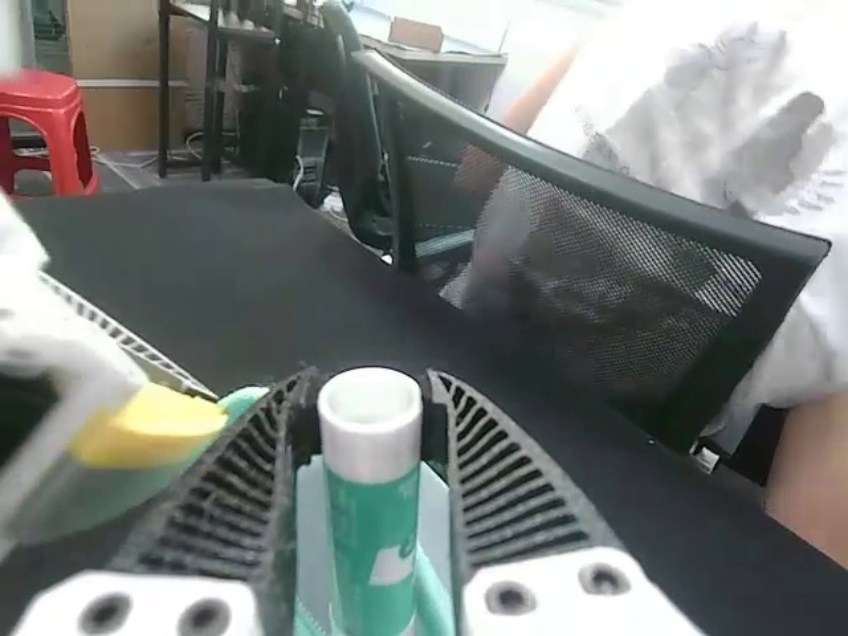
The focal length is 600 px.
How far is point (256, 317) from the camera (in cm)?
49.4
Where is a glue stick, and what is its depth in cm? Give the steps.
Position in the image: (372, 531)
Opposite edges: (326, 501), (418, 501)
Span in pixels = 418 - 326 = 92 px
Real span: about 2.0 cm
Distance from the camera = focal length * real span / span in pixels = 600 * 2.0 / 92 = 13.0 cm
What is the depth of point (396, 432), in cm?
11.8
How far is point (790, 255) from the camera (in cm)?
37.8
